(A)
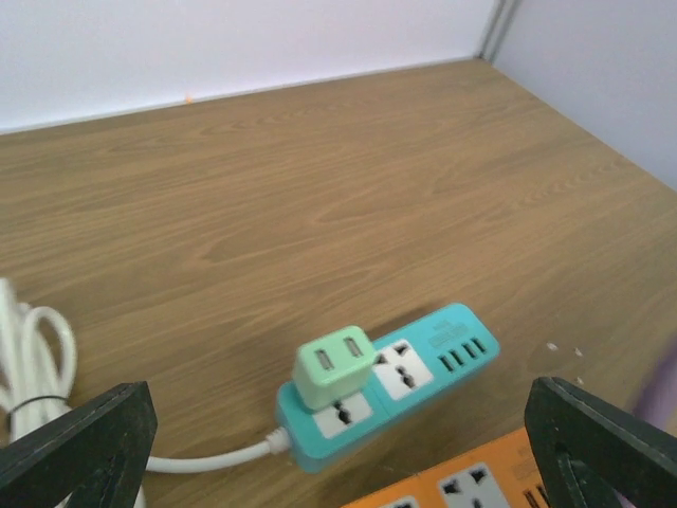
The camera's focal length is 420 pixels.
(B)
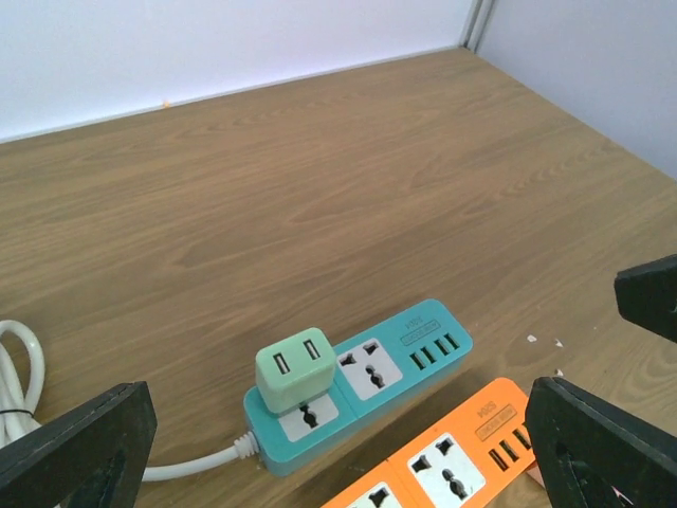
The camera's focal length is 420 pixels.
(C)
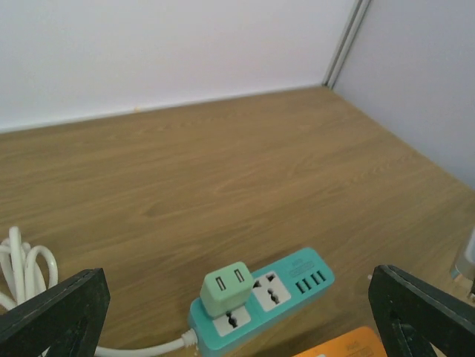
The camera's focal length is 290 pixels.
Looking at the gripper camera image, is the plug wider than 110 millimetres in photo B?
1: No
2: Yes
1: No

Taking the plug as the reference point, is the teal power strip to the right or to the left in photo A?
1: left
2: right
2: right

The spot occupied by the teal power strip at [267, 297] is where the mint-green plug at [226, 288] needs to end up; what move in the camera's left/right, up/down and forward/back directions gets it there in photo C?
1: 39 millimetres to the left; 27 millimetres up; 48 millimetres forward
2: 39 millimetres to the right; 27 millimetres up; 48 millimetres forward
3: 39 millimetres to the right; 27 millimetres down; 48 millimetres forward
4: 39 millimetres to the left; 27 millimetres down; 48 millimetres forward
3: 39 millimetres to the right; 27 millimetres down; 48 millimetres forward

